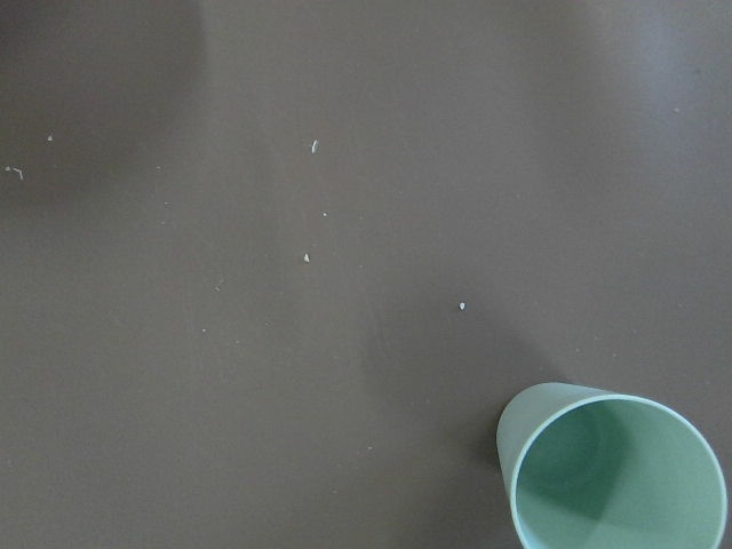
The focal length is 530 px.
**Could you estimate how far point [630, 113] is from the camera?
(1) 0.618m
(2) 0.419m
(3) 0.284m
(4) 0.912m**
3

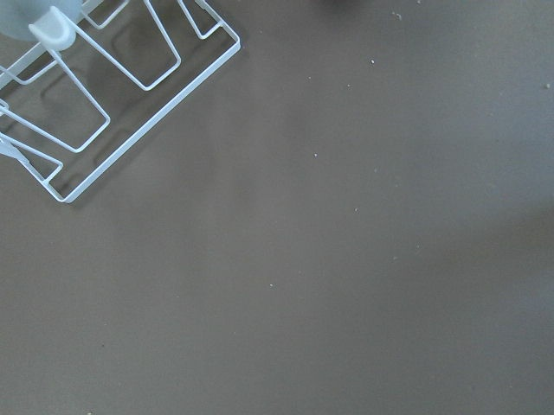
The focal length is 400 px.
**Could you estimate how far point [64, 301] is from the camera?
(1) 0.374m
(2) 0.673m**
1

